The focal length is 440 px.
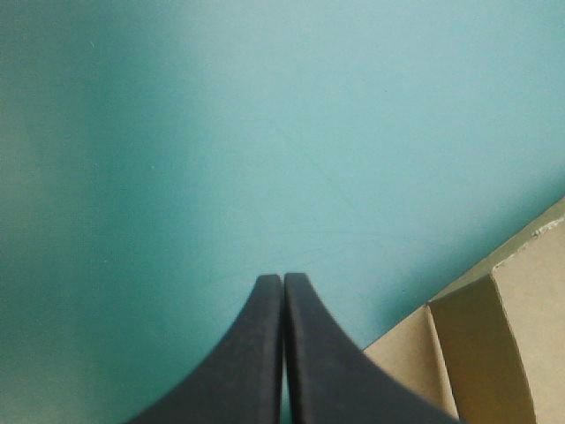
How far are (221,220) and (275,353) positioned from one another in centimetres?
27.2

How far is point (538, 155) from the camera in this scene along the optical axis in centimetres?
41.3

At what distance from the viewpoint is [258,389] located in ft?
0.220

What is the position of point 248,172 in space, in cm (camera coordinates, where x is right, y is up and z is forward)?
(-2.6, 1.5, 37.1)

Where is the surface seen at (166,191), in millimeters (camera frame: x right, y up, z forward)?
(-92, -1, 355)

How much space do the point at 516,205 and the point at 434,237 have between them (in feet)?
0.280

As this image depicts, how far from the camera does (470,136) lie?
41.8 centimetres

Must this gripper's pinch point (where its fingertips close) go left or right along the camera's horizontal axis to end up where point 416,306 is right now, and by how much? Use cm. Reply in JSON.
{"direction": "right", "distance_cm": 10.7}

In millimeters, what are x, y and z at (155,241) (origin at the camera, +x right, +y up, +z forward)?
(-95, -40, 339)

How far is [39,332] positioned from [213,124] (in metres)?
0.205

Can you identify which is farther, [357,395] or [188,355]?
[188,355]

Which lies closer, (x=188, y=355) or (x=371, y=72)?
(x=188, y=355)

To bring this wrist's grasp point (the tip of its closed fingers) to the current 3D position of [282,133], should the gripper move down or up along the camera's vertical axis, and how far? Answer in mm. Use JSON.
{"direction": "up", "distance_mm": 82}

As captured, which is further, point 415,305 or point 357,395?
point 415,305

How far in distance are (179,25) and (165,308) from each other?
264 millimetres

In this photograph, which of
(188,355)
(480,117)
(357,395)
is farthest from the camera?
(480,117)

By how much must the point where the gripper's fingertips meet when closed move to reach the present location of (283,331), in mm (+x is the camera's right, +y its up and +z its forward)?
(-1, -1, -20)

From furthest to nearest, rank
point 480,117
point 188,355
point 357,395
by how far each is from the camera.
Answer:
point 480,117, point 188,355, point 357,395

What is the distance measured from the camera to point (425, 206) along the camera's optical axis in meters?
0.383

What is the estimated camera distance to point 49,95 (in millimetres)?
372

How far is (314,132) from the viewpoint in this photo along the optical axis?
1.299 feet

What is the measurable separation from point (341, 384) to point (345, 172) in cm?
32.4

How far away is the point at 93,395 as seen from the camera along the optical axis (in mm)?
294

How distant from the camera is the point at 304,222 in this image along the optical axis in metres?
0.361

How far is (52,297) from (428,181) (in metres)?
0.317

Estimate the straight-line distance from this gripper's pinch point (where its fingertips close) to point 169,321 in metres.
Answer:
0.224

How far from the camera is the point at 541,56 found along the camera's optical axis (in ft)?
1.524
